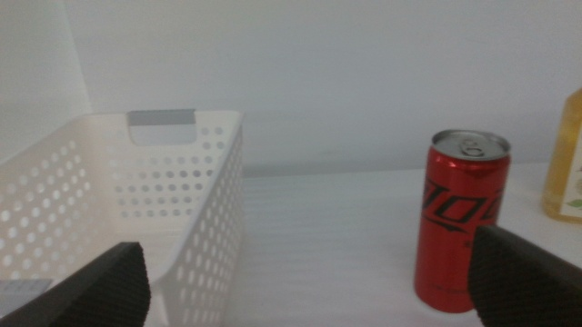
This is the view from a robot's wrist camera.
Operator: If the picture were gradually cropped from its right side, which of the white perforated plastic dustbin at (128, 177) or the bottle at (562, 189) would survive longer?
Robot: The white perforated plastic dustbin
Operator: Seen from the camera, is the motion left or right when the hand shifts sideways from where the red can at (467, 163) is to where the bottle at (562, 189) is?
Robot: Right
Operator: Which statement about distance from the camera is false: the red can at (467, 163) is nearer or the bottle at (562, 189) is nearer?
Robot: The bottle is nearer
Operator: Which horizontal direction in the image must a gripper holding the white perforated plastic dustbin at (128, 177) go to deliver it to the red can at (467, 163), left or right?
Robot: Right
Operator: Relative to the bottle at (562, 189), does the red can at (467, 163) belong to the foreground or the background of the shot?
Robot: The foreground
